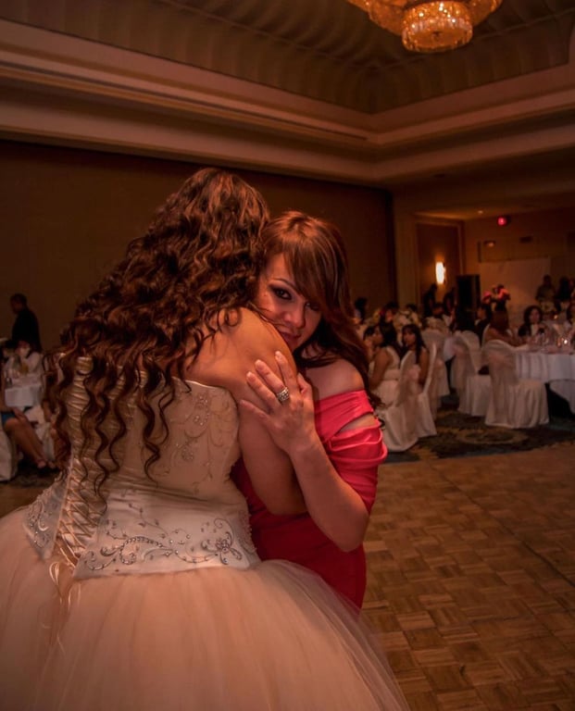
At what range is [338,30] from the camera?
9.84 meters

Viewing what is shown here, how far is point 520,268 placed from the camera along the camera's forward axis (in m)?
17.0

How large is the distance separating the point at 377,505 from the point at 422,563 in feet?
3.25

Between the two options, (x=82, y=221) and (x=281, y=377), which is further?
(x=82, y=221)

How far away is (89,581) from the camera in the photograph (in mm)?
1184

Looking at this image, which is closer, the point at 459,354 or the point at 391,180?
the point at 459,354

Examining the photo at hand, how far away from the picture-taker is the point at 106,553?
1.19 metres

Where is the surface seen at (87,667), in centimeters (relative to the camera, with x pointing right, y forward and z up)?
(-31, 108, -49)

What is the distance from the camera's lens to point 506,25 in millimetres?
9758

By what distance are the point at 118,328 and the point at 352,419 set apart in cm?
49

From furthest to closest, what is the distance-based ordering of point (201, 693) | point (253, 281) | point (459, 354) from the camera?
1. point (459, 354)
2. point (253, 281)
3. point (201, 693)

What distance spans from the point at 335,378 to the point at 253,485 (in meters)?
0.31

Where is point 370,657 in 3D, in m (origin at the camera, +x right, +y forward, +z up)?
(0.15, 1.24, -0.54)

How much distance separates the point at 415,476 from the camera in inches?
197

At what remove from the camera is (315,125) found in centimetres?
1012

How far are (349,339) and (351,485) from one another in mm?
316

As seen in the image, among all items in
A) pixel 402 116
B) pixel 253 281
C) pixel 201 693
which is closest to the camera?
pixel 201 693

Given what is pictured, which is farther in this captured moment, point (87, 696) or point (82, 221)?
point (82, 221)

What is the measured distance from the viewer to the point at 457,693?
2279 millimetres

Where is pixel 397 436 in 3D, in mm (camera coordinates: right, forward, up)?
(914, 5754, -672)

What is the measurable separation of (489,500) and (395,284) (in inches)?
373

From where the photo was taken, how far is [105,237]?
9.11m

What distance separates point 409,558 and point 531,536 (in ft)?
2.33
